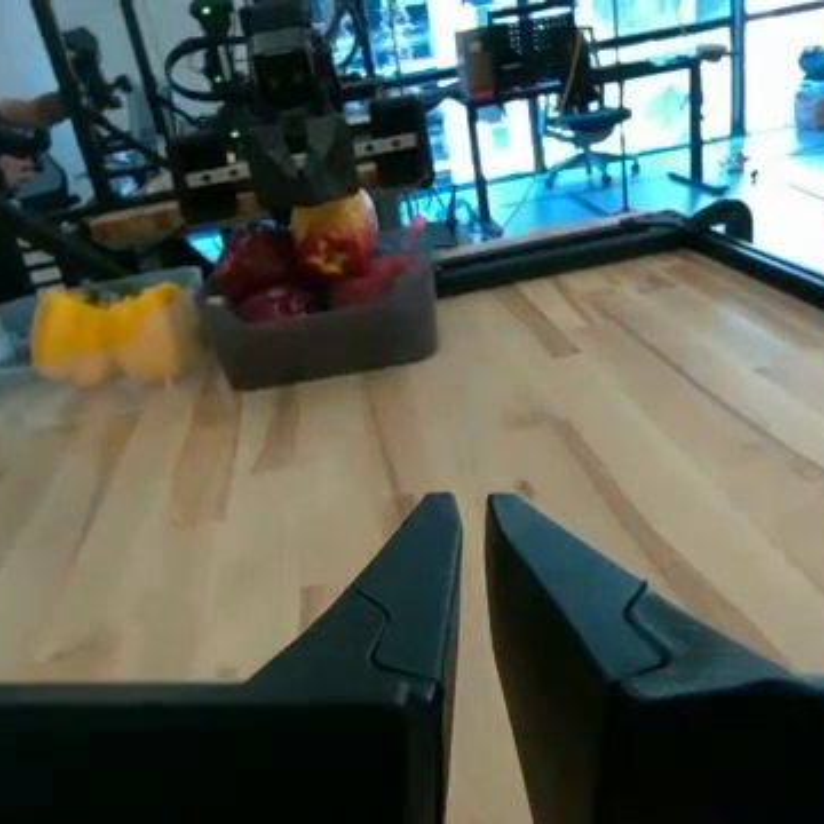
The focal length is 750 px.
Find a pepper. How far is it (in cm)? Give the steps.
Position in the image: (69, 321)
Edge pixels: (70, 294), (70, 383)
Apparent span = 383 − 294 = 89 px
True span ≈ 7.6 cm
Depth = focal length × true span ÷ apparent span = 750 × 7.6 ÷ 89 = 64.0 cm
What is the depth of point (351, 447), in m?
0.50
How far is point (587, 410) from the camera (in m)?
0.49
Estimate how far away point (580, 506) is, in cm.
39.5
